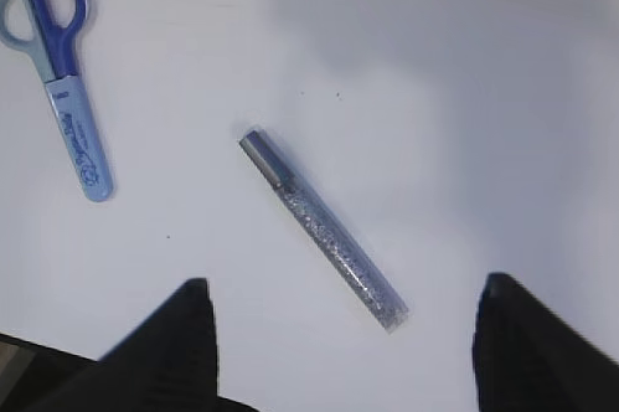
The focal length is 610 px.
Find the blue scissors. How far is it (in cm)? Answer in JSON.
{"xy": [51, 46], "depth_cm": 32.4}
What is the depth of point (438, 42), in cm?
31.6
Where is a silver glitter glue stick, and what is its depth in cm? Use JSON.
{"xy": [338, 245], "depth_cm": 32.0}
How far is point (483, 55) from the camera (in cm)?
31.5
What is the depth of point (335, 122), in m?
0.32
